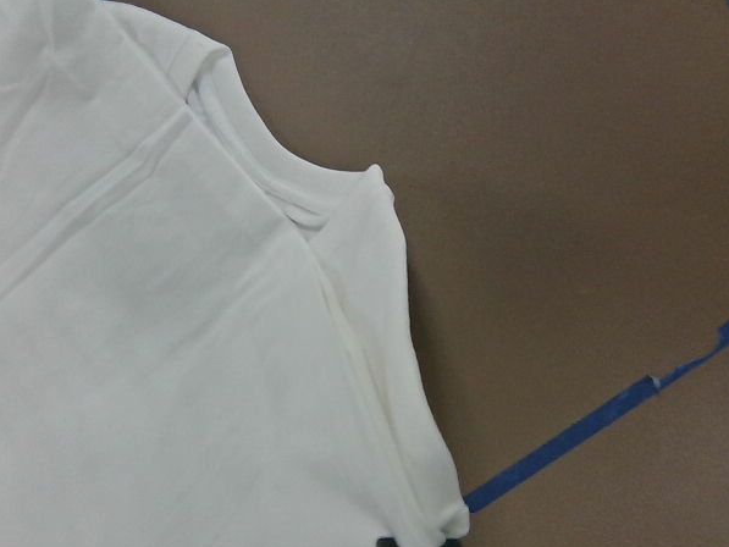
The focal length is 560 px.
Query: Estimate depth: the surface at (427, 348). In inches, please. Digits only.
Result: 12.3
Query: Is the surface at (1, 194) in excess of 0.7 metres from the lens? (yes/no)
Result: No.
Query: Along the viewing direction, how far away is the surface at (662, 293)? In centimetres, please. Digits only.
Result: 29.6
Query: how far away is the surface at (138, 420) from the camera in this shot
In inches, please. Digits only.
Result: 12.7
